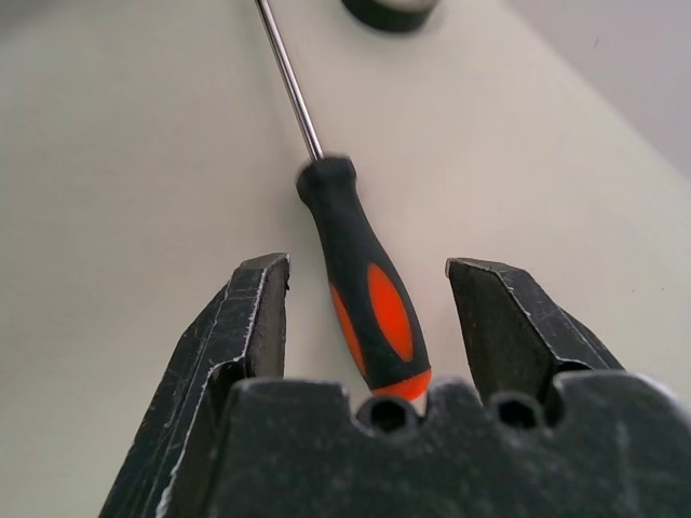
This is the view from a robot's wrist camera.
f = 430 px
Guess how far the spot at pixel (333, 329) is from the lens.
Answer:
I'd estimate 5.8 in.
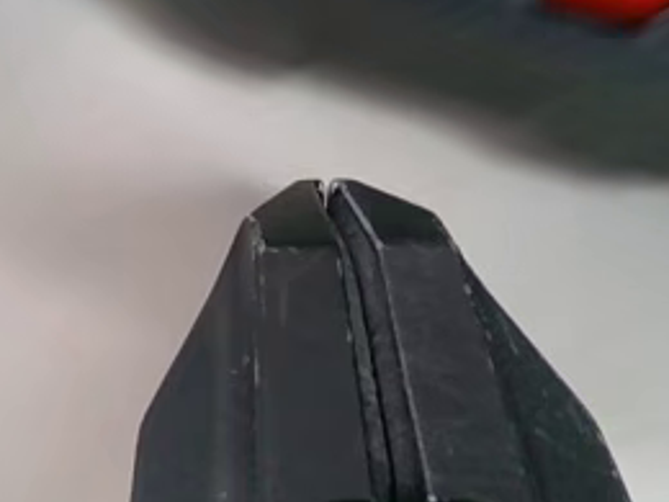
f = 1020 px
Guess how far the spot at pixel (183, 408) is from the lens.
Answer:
I'd estimate 2.7 in.
